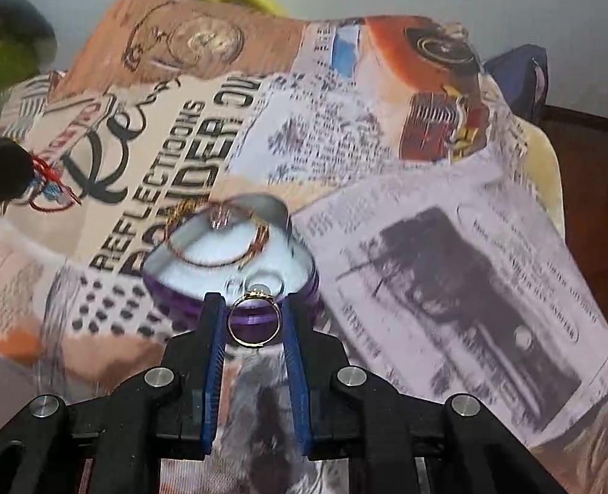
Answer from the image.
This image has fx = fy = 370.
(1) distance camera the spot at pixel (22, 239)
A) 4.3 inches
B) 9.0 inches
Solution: B)
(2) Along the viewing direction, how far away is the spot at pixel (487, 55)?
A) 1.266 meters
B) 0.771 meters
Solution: A)
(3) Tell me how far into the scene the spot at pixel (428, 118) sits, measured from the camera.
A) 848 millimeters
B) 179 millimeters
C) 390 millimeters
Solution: C)
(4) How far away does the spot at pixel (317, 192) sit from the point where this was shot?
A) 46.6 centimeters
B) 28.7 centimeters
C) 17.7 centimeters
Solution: B)
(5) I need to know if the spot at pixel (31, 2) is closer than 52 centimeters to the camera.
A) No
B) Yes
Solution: A)
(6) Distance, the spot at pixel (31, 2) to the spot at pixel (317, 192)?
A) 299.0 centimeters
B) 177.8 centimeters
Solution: B)
